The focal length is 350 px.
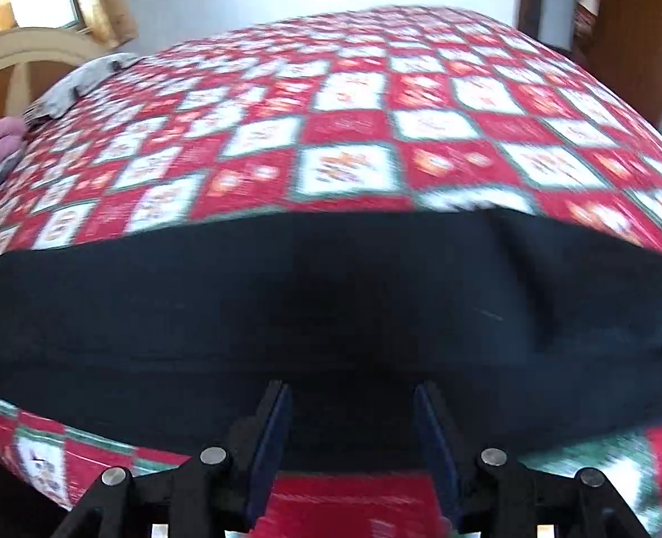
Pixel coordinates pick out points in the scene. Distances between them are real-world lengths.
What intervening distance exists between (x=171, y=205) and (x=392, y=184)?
0.714 ft

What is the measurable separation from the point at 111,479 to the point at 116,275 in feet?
0.792

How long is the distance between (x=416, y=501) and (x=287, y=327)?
119 mm

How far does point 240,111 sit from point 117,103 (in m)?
0.525

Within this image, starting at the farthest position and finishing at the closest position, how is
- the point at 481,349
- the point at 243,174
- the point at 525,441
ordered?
the point at 243,174, the point at 481,349, the point at 525,441

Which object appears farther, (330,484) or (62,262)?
(62,262)

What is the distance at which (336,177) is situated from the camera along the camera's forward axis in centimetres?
29.1

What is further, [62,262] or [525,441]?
[62,262]

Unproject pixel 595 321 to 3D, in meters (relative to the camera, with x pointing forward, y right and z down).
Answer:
(0.147, 0.144, 0.025)

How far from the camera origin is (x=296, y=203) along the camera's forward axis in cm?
27.5

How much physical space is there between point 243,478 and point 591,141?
0.451 metres

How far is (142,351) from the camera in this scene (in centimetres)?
21.1

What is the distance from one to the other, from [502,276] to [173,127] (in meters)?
0.525

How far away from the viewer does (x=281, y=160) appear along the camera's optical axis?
328mm

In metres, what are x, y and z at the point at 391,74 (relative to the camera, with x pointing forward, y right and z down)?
(0.485, 0.092, -0.313)

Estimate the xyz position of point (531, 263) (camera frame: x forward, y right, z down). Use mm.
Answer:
(180, 118, -5)

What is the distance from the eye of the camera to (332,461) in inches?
5.63

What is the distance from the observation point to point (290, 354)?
0.614 feet

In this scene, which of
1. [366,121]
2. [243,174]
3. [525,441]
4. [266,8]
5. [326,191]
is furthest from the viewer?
[266,8]

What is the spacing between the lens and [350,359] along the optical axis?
176 mm

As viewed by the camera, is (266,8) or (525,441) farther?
(266,8)

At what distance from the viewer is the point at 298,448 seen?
0.496 feet

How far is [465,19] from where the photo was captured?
0.822 m
